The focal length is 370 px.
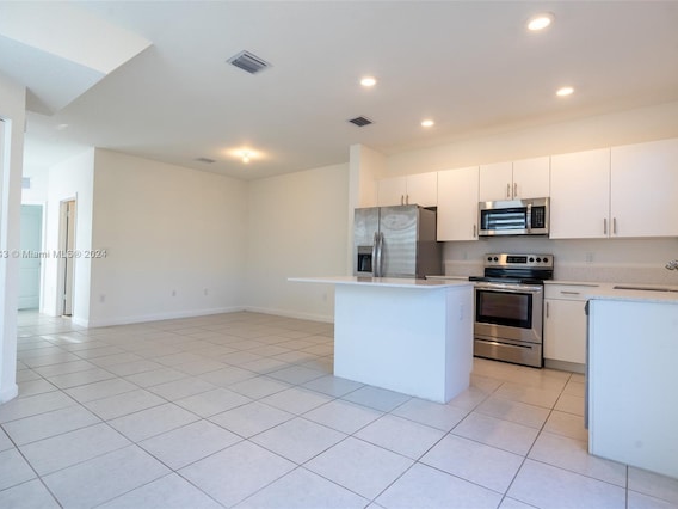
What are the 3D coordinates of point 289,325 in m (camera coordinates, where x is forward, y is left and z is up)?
(6.11, 0.82, -1.17)

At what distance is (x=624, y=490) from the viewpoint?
1.80 meters

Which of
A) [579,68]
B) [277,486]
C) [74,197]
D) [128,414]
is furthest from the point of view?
[74,197]

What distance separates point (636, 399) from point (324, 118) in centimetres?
377

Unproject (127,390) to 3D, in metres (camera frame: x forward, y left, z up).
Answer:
(3.00, 1.72, -1.10)

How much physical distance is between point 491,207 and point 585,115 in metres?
1.34

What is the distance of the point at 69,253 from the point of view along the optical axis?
21.6ft

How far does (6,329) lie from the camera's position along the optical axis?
9.02ft

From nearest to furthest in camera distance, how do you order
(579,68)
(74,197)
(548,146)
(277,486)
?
1. (277,486)
2. (579,68)
3. (548,146)
4. (74,197)

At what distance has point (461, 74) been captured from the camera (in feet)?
10.6

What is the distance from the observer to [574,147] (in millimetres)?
4187

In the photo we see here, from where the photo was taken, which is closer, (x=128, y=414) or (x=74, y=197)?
(x=128, y=414)

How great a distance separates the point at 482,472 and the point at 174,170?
257 inches

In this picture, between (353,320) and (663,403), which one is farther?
(353,320)

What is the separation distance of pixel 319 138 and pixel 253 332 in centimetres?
293

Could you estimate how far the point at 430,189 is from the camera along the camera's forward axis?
4899 millimetres

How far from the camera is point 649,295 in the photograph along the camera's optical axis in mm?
2153

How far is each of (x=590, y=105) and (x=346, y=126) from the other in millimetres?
2575

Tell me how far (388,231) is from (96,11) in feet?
11.5

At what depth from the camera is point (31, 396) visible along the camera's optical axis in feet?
9.32

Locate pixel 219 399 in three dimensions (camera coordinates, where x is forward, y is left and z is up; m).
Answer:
(2.83, 0.92, -1.11)

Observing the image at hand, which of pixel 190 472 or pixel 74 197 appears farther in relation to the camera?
pixel 74 197

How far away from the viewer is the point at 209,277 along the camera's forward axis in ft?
23.6
